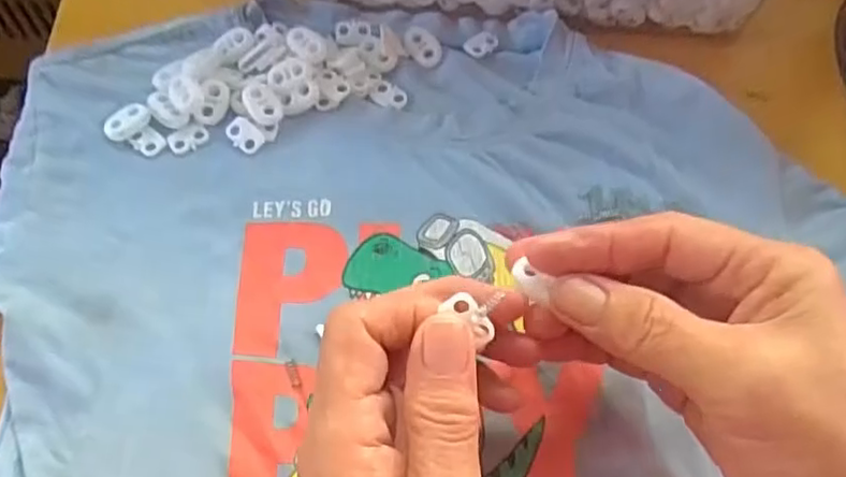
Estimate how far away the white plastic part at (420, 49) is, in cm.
35.3
